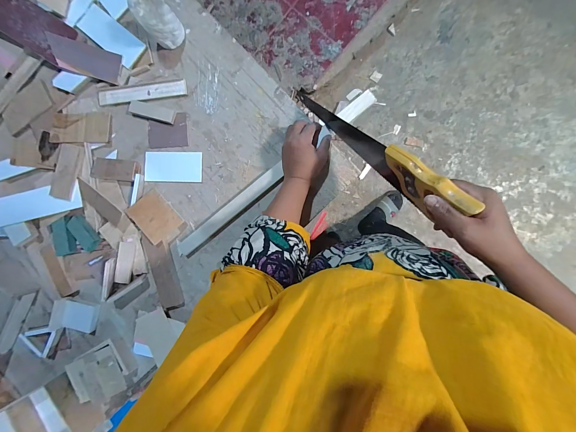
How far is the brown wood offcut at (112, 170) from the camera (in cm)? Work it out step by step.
Opposite edges: (92, 167), (140, 172)
Physical size: about 10.7 cm
Apparent size = sqrt((140 - 92)^2 + (172 - 167)^2) = 48 px
Focal length: about 260 px
Distance = focal length * physical size / apparent size = 260 * 10.7 / 48 = 58.0 cm
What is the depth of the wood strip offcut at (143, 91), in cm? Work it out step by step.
Opposite edges: (98, 98), (187, 86)
Physical size: about 19.7 cm
Apparent size = sqrt((187 - 98)^2 + (98 - 86)^2) = 90 px
Distance = focal length * physical size / apparent size = 260 * 19.7 / 90 = 56.9 cm
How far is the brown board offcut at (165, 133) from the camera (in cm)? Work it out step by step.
Opposite edges: (148, 131), (188, 131)
Physical size: about 8.8 cm
Apparent size = 188 - 148 = 40 px
Distance = focal length * physical size / apparent size = 260 * 8.8 / 40 = 57.2 cm
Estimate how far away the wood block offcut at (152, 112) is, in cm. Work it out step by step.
Opposite edges: (128, 106), (175, 117)
Physical size: about 10.4 cm
Apparent size = sqrt((175 - 128)^2 + (117 - 106)^2) = 48 px
Distance = focal length * physical size / apparent size = 260 * 10.4 / 48 = 56.3 cm
